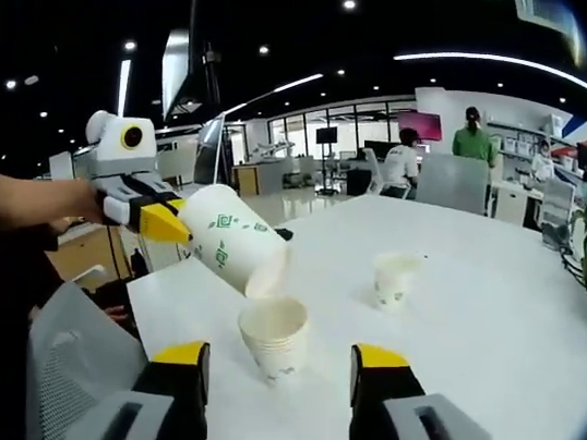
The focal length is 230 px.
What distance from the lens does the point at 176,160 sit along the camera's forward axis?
17.495 feet

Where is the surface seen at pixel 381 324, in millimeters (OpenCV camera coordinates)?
(143, 163, 322)

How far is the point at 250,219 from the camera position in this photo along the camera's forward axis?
0.171 metres

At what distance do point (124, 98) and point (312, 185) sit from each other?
15.232ft

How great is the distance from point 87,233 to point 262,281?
1904 mm

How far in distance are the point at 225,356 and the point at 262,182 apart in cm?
500.6

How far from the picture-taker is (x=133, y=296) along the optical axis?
420 millimetres

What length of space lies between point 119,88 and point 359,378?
4.378 m

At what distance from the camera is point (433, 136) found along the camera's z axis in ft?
8.109

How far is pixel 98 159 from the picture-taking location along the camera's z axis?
16.6cm

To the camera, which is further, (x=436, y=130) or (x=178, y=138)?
(x=178, y=138)

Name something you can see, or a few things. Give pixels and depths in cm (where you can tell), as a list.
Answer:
- grey mesh chair (64, 375)
- single cup (395, 278): 31.4 cm
- white table (495, 314)

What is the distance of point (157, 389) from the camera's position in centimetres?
5.3

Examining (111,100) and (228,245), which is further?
(111,100)

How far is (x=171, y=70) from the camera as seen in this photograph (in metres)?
0.580

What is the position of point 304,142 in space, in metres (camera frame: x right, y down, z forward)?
(0.324, -2.088, 5.931)

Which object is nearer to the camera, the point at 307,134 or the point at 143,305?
the point at 143,305

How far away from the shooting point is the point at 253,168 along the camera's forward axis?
5.093 meters
